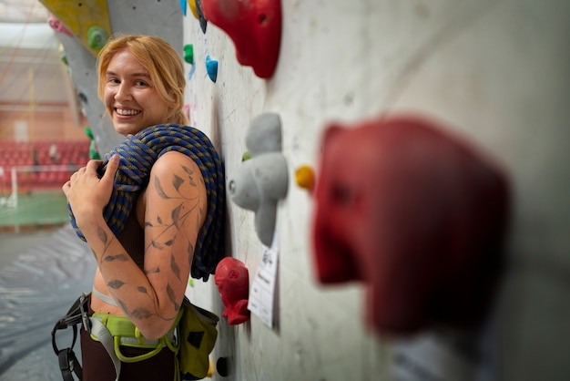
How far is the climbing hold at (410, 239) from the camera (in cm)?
25.1
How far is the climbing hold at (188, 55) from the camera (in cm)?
157.4
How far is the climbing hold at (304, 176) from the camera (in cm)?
49.0
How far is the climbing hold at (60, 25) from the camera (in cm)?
217.7
